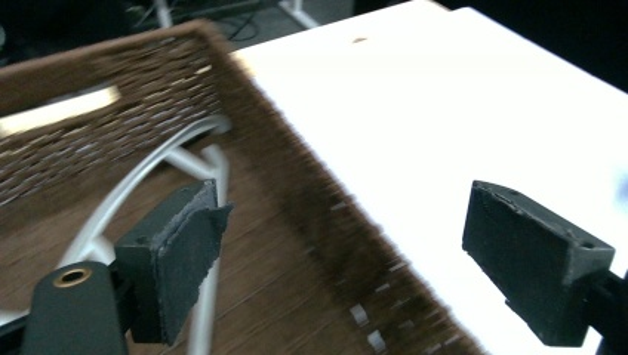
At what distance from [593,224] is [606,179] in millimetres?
81

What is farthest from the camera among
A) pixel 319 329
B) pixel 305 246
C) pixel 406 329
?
pixel 305 246

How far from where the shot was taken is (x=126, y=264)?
0.06 metres

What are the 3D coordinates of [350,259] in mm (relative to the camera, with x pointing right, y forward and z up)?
(25, 222, -57)

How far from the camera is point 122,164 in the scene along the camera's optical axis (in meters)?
0.31

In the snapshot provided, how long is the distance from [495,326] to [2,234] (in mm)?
422

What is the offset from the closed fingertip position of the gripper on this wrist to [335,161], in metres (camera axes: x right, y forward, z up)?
(0.015, 0.255, 0.026)

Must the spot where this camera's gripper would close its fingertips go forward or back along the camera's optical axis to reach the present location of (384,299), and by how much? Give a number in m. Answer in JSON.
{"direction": "forward", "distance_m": 0.090}

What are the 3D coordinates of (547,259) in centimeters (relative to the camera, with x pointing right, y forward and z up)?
(5.1, 6.9, -1.8)

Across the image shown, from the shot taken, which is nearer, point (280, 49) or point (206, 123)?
point (206, 123)

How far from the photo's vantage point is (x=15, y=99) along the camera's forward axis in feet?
0.76

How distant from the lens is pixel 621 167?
40.2cm

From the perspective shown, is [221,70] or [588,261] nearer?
[588,261]

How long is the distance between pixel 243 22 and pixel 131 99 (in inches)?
74.36

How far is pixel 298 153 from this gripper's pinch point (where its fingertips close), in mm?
115

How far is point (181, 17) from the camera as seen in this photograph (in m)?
1.88

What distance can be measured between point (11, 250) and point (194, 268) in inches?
10.98

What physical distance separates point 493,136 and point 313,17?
1905 mm

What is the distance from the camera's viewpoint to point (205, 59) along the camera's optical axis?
29.6 cm

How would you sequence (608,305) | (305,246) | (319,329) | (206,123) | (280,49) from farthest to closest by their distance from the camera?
(280,49)
(206,123)
(305,246)
(319,329)
(608,305)

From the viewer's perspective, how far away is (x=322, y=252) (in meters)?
0.26

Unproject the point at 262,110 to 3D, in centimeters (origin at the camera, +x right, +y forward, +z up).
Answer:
(-3.9, 24.6, 5.2)

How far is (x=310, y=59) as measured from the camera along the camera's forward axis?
0.48 meters

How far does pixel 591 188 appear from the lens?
14.90 inches

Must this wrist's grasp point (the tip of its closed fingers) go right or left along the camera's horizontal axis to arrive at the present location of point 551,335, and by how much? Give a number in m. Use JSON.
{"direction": "right", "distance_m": 0.042}

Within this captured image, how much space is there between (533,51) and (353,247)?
55.9cm

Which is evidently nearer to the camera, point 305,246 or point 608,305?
point 608,305
